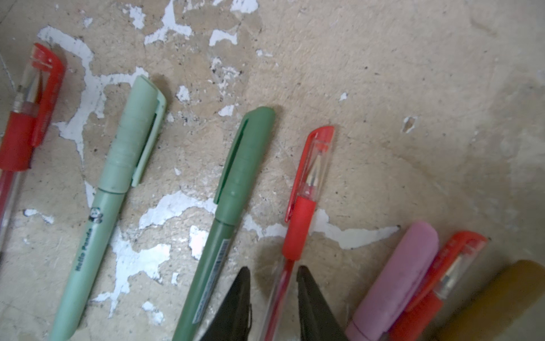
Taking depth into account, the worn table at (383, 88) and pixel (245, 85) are 7.6 centimeters apart.
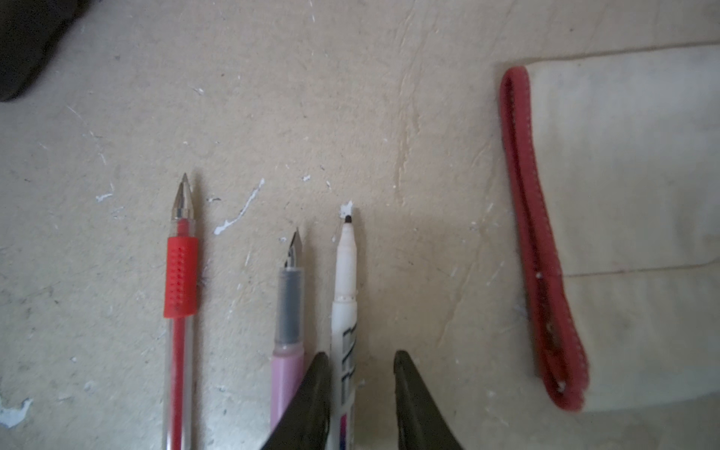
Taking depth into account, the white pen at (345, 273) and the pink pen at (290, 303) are 2.5 centimeters apart.
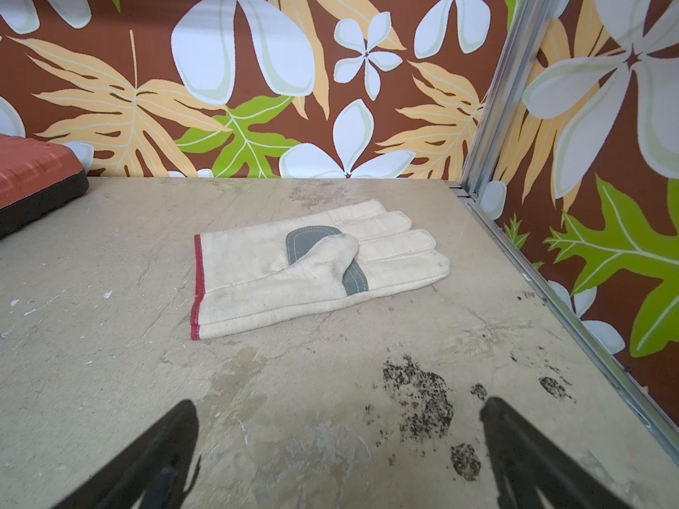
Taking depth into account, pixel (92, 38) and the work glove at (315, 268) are 39.7 centimeters apart.
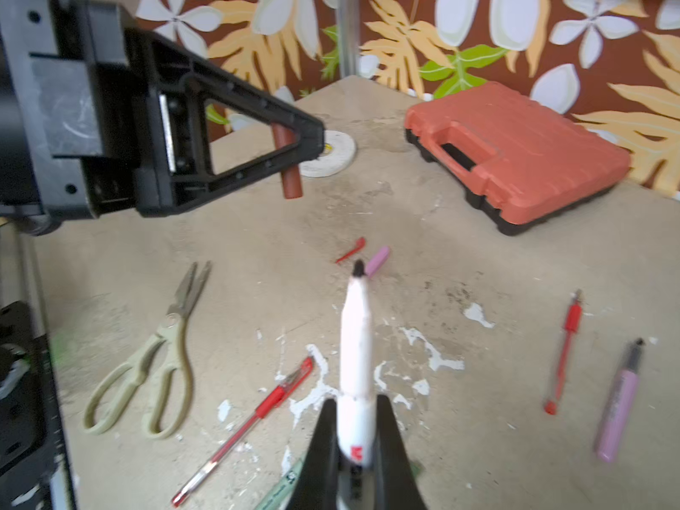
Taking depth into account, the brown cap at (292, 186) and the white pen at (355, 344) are 10.9 centimeters apart.
